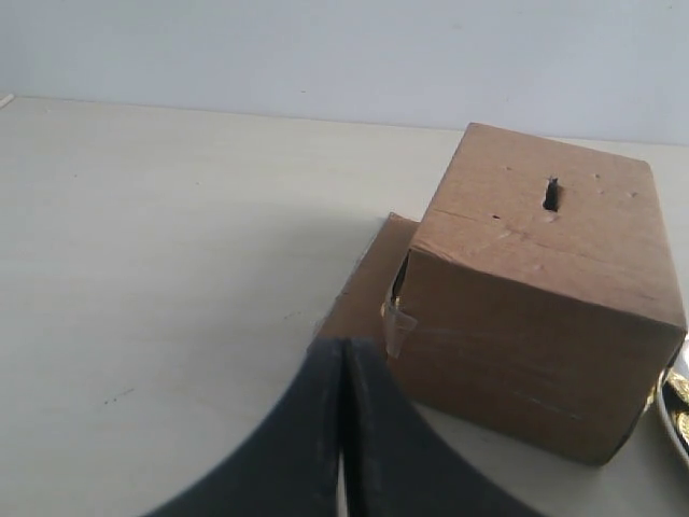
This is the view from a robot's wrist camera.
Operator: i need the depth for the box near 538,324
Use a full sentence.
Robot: The camera is separated from the box near 538,324 by 26.4 cm.
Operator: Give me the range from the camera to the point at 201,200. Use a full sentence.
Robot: The range from the camera to the point at 201,200 is 48.6 cm.
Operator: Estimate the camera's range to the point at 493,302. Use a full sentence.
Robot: The camera's distance to the point at 493,302 comes out to 26.8 cm.
